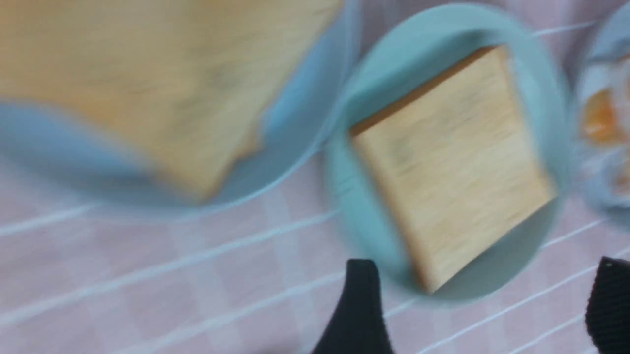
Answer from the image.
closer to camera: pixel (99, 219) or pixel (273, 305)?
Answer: Pixel (99, 219).
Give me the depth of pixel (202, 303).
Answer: About 25.5 centimeters.
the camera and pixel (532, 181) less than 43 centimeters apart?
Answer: Yes.
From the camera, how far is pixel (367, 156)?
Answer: About 24.9 centimeters.
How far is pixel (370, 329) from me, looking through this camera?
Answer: About 8.8 centimeters.
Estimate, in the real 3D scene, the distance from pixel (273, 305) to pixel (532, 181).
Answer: About 18.3 centimeters.
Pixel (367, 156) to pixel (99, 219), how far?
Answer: About 14.4 centimeters.
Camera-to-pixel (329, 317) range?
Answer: About 28.9 centimeters.
